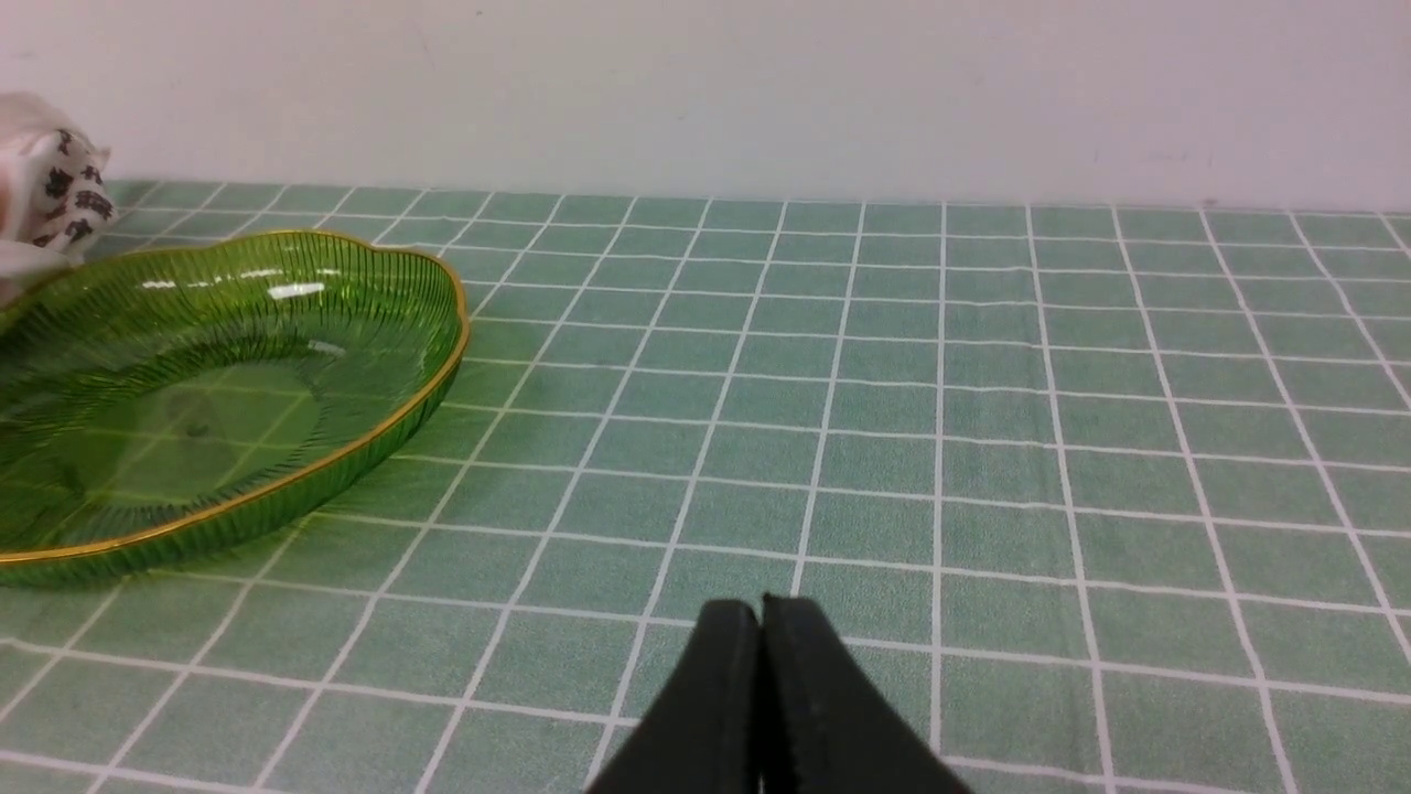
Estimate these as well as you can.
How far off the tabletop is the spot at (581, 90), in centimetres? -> 6.5 centimetres
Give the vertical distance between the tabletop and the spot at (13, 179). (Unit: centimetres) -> 7.6 centimetres
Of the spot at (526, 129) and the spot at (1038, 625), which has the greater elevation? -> the spot at (526, 129)
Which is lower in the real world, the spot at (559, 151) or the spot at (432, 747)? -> the spot at (432, 747)
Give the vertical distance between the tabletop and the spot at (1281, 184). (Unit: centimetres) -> 1.6 centimetres
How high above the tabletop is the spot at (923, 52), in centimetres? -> 8.9 centimetres
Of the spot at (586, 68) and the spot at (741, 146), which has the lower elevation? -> the spot at (741, 146)
